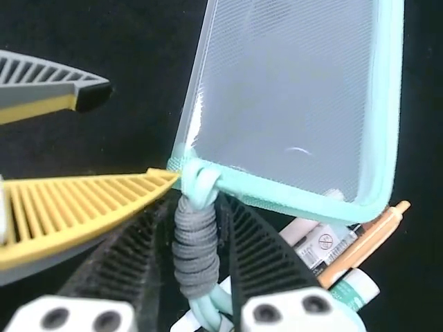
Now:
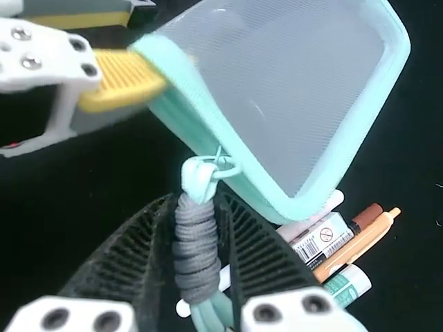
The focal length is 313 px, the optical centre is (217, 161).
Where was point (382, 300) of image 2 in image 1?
[394, 301]
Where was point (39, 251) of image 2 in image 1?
[26, 287]
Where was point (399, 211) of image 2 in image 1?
[408, 204]
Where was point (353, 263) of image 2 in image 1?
[358, 267]
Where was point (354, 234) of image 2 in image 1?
[358, 236]
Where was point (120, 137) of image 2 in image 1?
[93, 159]
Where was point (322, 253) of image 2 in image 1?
[322, 261]
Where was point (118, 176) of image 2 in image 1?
hidden
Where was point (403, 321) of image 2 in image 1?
[418, 320]
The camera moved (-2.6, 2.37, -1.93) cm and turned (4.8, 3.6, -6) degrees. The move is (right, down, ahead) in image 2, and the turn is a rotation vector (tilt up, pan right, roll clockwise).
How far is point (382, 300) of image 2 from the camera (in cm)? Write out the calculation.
Same point in image 1: (394, 301)
Lens distortion: small
Without the rotation = (394, 301) rotated by (-4.8, -3.6, 6) degrees = (359, 346)
Disparity in y = 346 - 300 = 46 px
Pixels from centre = 346 - 161 = 185 px
Depth = (focal length * move down - pixels from centre * move ahead) / disparity = (313 * 2.37 - 185 * (-1.93)) / 46 = (741.81 - (-357.05)) / 46 = 1098.86 / 46 = 23.9 cm
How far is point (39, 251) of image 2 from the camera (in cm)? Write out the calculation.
Same point in image 1: (26, 287)
Lens distortion: small
Without the rotation = (26, 287) rotated by (-4.8, -3.6, 6) degrees = (-25, 301)
Disparity in x = -25 - 39 = -64 px
Pixels from centre = -25 - 217 = -242 px
Depth = (focal length * move right - pixels from centre * move ahead) / disparity = (313 * (-2.6) - (-242) * (-1.93)) / (-64) = (-813.8 - 467.06) / (-64) = -1280.86 / (-64) = 20.0 cm
